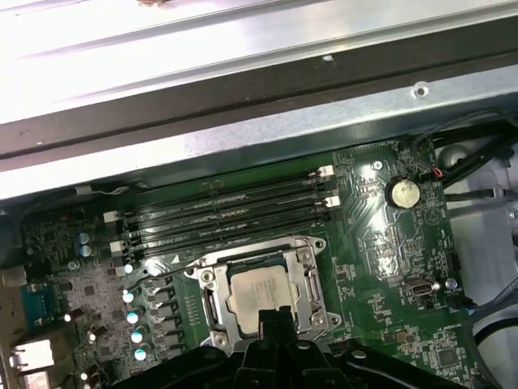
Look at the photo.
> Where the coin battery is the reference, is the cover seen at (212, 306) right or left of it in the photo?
Left
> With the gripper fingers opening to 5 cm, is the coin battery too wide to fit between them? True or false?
False
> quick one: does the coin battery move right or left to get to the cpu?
Left
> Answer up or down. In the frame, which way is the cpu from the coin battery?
Down
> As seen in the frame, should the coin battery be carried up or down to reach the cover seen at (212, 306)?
Down
